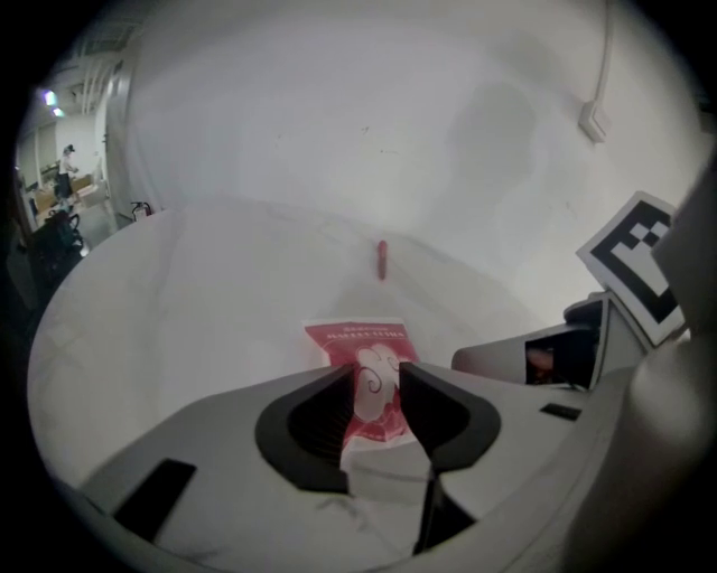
pixel (x=260, y=348)/pixel (x=397, y=280) closer to camera	Pixel (x=260, y=348).
closest to lens, pixel (x=282, y=245) or pixel (x=257, y=191)	Pixel (x=282, y=245).
sensor-to-pixel (x=344, y=337) distance	12.9 cm.
closer one (pixel (x=244, y=176), pixel (x=390, y=250))	Pixel (x=390, y=250).
